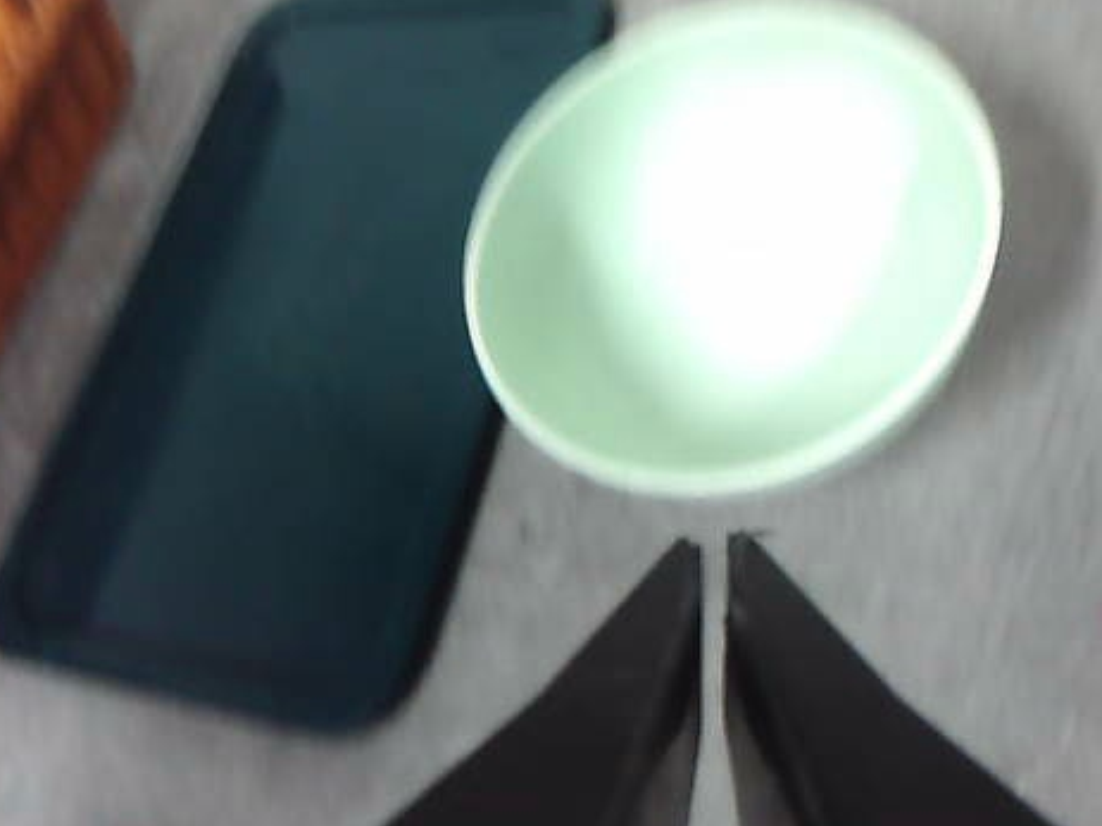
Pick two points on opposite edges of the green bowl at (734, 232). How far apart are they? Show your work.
Real size ≈ 13.6 cm
Opposite edges: (467, 245), (996, 245)
Size in the image = 996 − 467 = 529 px
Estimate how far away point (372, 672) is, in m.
0.294
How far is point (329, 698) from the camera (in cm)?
29.5
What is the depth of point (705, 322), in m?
0.320
